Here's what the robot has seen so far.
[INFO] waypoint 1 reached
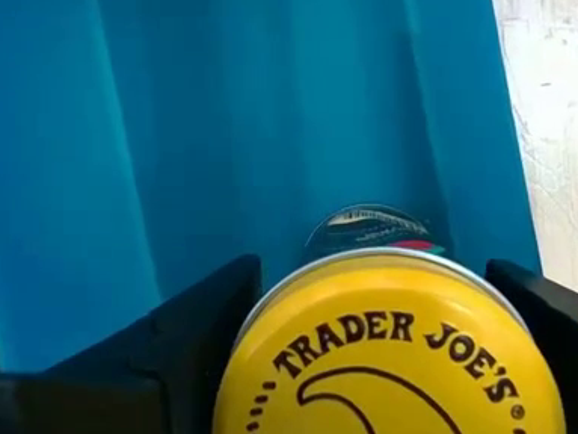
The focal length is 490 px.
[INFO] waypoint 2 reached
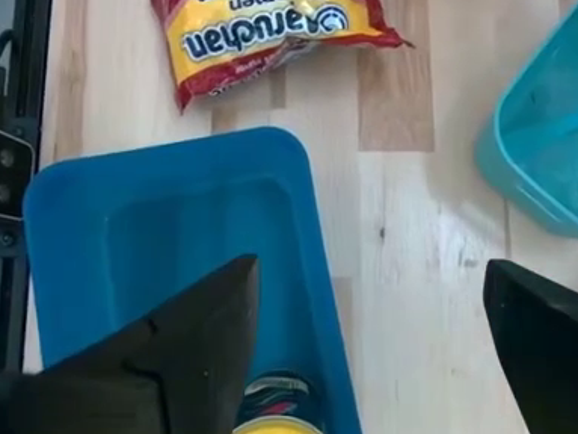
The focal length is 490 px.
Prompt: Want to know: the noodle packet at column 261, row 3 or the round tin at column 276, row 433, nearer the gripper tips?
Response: the round tin

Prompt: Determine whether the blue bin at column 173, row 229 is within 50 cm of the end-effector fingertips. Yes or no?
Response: yes

